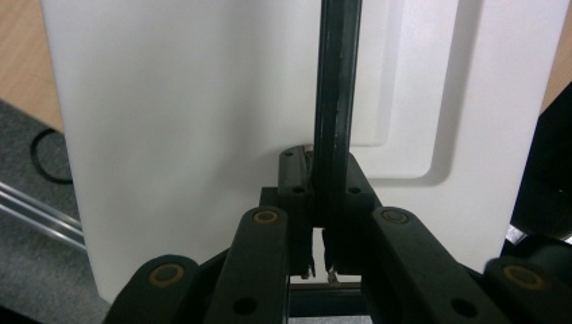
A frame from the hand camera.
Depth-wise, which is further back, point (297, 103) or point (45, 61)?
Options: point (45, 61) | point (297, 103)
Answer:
point (45, 61)
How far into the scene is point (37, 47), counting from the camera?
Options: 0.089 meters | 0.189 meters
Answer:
0.189 meters
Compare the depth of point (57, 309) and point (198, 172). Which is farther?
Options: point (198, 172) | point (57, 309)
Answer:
point (57, 309)
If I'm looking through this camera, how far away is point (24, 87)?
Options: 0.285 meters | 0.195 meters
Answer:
0.195 meters
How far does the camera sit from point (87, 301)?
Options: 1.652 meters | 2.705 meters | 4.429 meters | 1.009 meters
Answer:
1.009 meters
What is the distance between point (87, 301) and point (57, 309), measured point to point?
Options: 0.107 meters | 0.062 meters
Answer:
0.107 meters
